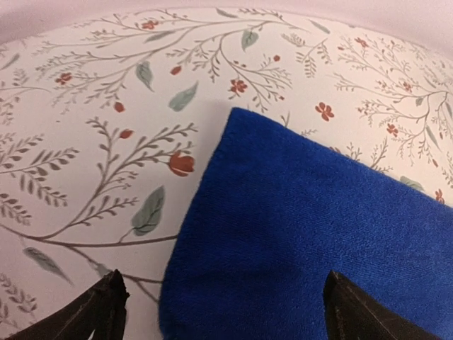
Prompt: Horizontal alignment with the long royal-blue cloth towel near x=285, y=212 requires moving which way, left or right?
Response: Right.

Prompt: How far should the end effector advance along its axis to be level with the long royal-blue cloth towel? Roughly is fine. Spell it out.
Response: Two inches.

